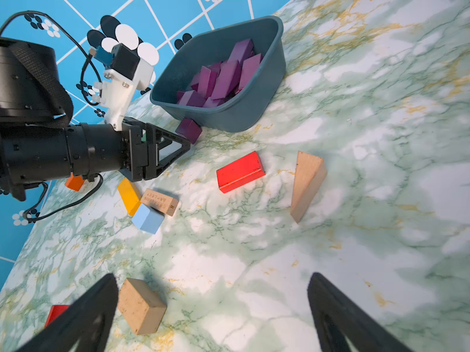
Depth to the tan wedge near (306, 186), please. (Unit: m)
about 0.182 m
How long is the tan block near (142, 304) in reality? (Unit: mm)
about 63 mm
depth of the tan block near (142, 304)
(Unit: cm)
about 22.0 cm
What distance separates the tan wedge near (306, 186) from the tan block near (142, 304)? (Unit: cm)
about 21.1 cm
